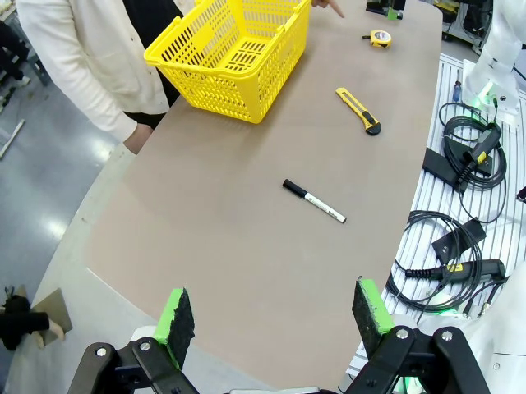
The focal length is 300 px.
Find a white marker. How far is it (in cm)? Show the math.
Pixel: (289, 185)
Opposite edges: (283, 181), (345, 221)
Span in the image = √((345 − 283)² + (221 − 181)²) = 74 px
Real span ≈ 13.7 cm
Depth = focal length × real span ÷ span in the image = 300 × 13.7 ÷ 74 = 55.5 cm
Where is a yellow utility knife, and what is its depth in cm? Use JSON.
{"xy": [373, 127], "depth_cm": 57.8}
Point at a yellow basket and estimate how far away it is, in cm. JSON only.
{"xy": [231, 53], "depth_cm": 73.1}
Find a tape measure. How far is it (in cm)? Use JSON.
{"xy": [380, 38], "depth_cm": 67.9}
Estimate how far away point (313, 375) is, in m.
0.428
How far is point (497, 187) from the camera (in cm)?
63.0
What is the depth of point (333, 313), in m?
0.465
